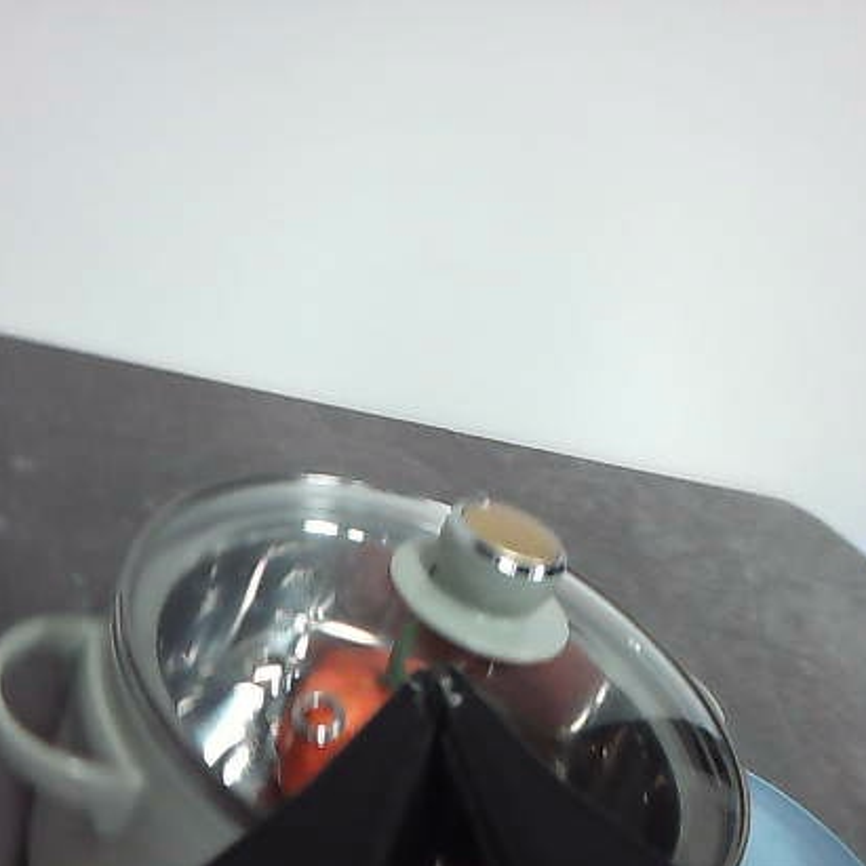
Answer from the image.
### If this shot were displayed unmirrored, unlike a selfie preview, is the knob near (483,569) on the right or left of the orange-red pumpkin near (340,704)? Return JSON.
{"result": "right"}

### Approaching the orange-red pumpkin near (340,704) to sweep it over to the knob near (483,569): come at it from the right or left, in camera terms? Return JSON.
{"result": "left"}

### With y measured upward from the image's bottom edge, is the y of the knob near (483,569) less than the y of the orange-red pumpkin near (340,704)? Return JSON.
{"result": "no"}

